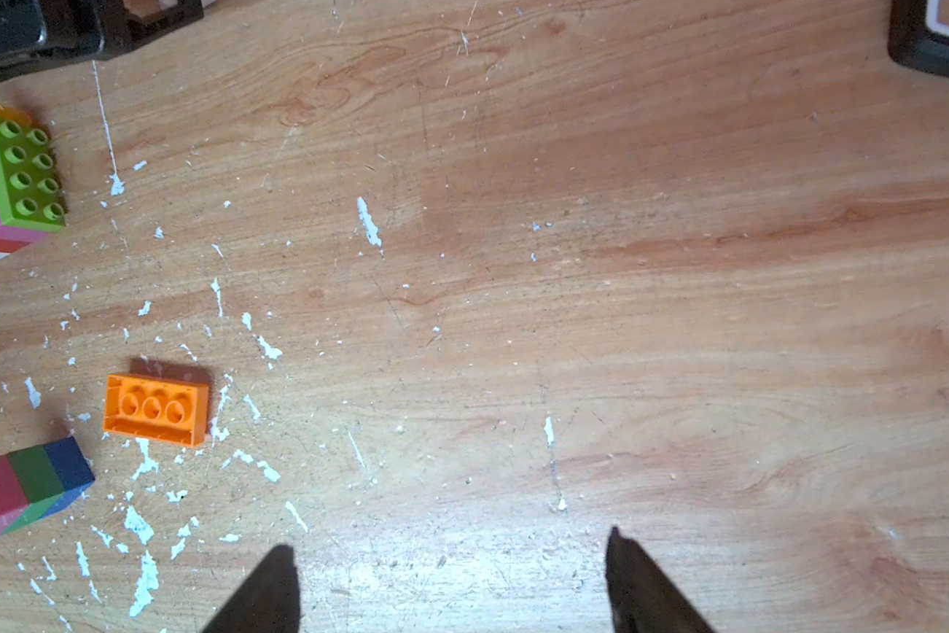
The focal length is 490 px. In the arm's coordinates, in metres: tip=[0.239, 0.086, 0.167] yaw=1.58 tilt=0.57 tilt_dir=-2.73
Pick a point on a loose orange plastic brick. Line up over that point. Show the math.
Loose orange plastic brick: at (156, 408)
Going straight down, the gripper lands at: (530, 415)
Error right in the image ≈ -0.220 m
Error up in the image ≈ -0.006 m
Image right, in the arm's axes = (cos(yaw), sin(yaw)) = (cos(1.58), sin(1.58)) = (-0.009, 1.000)
Image up, in the arm's axes = (-sin(yaw), cos(yaw)) = (-1.000, -0.009)
Move = error right × image right + error up × image up = -0.220 × (-0.009, 1.000) + (-0.006) × (-1.000, -0.009) = (0.008, -0.220) m
Goal = tip + move = (0.239, 0.086) + (0.008, -0.220) = (0.247, -0.134) m
Distance to move = √(0.008² + (-0.220)²) = 0.220 m
Lined up already (within 0.02 m)? 0.220 ≥ 0.02, so no
